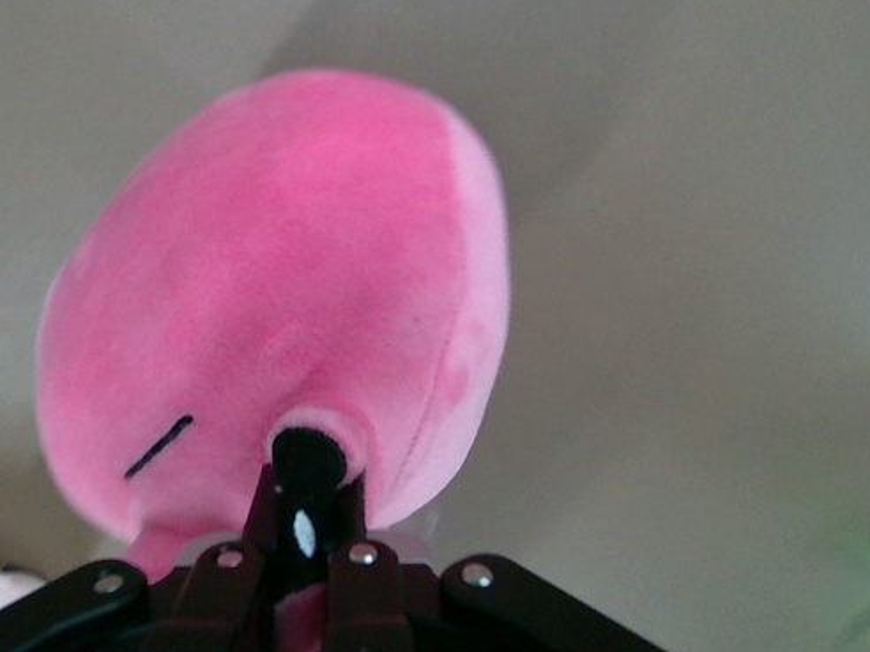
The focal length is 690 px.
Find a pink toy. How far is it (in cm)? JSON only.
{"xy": [296, 265], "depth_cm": 18.5}
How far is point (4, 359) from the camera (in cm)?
39.2
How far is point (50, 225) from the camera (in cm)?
36.4
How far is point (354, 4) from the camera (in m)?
0.33
